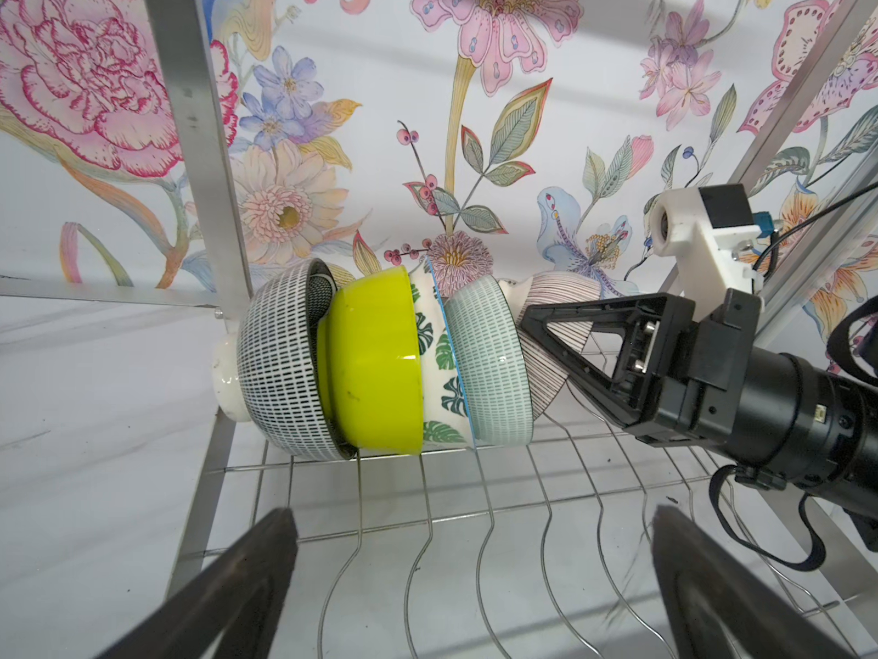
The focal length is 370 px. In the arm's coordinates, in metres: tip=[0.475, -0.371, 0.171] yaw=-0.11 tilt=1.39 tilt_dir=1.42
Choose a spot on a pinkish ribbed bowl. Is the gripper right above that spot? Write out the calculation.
Pinkish ribbed bowl: pixel (544, 377)
Where the gripper would land: below the picture
Error right in the picture ≈ 0.056 m
Error up in the picture ≈ 0.113 m
Picture right, in the arm's axes = (cos(yaw), sin(yaw)) = (cos(-0.11), sin(-0.11)) = (0.994, -0.110)
Picture up, in the arm's axes = (-sin(yaw), cos(yaw)) = (0.110, 0.994)
Move = error right × picture right + error up × picture up = 0.056 × (0.994, -0.110) + 0.113 × (0.110, 0.994) = (0.068, 0.106) m
New position = tip + move = (0.475, -0.371) + (0.068, 0.106) = (0.543, -0.265) m
Distance to move = √(0.068² + 0.106²) = 0.126 m
Lined up (within 0.02 m)? 0.126 ≥ 0.02, so no
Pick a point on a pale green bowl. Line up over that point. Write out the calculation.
Pale green bowl: pixel (489, 366)
Where the gripper would land: below the picture
Error right in the picture ≈ 0.020 m
Error up in the picture ≈ 0.107 m
Picture right, in the arm's axes = (cos(yaw), sin(yaw)) = (cos(-0.11), sin(-0.11)) = (0.994, -0.110)
Picture up, in the arm's axes = (-sin(yaw), cos(yaw)) = (0.110, 0.994)
Move = error right × picture right + error up × picture up = 0.020 × (0.994, -0.110) + 0.107 × (0.110, 0.994) = (0.032, 0.104) m
New position = tip + move = (0.475, -0.371) + (0.032, 0.104) = (0.507, -0.267) m
Distance to move = √(0.032² + 0.104²) = 0.109 m
Lined up before moving (within 0.02 m)? 0.109 ≥ 0.02, so no
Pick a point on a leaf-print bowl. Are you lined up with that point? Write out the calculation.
Leaf-print bowl: pixel (434, 352)
Where the gripper would land: below the picture
Error right in the picture ≈ -0.012 m
Error up in the picture ≈ 0.098 m
Picture right, in the arm's axes = (cos(yaw), sin(yaw)) = (cos(-0.11), sin(-0.11)) = (0.994, -0.110)
Picture up, in the arm's axes = (-sin(yaw), cos(yaw)) = (0.110, 0.994)
Move = error right × picture right + error up × picture up = -0.012 × (0.994, -0.110) + 0.098 × (0.110, 0.994) = (-0.001, 0.099) m
New position = tip + move = (0.475, -0.371) + (-0.001, 0.099) = (0.474, -0.272) m
Distance to move = √((-0.001)² + 0.099²) = 0.099 m
Lined up (within 0.02 m)? 0.099 ≥ 0.02, so no
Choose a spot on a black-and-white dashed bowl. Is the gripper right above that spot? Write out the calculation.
Black-and-white dashed bowl: pixel (278, 366)
Where the gripper would land: below the picture
Error right in the picture ≈ -0.083 m
Error up in the picture ≈ 0.082 m
Picture right, in the arm's axes = (cos(yaw), sin(yaw)) = (cos(-0.11), sin(-0.11)) = (0.994, -0.110)
Picture up, in the arm's axes = (-sin(yaw), cos(yaw)) = (0.110, 0.994)
Move = error right × picture right + error up × picture up = -0.083 × (0.994, -0.110) + 0.082 × (0.110, 0.994) = (-0.073, 0.091) m
New position = tip + move = (0.475, -0.371) + (-0.073, 0.091) = (0.402, -0.280) m
Distance to move = √((-0.073)² + 0.091²) = 0.117 m
Lined up (within 0.02 m)? 0.117 ≥ 0.02, so no
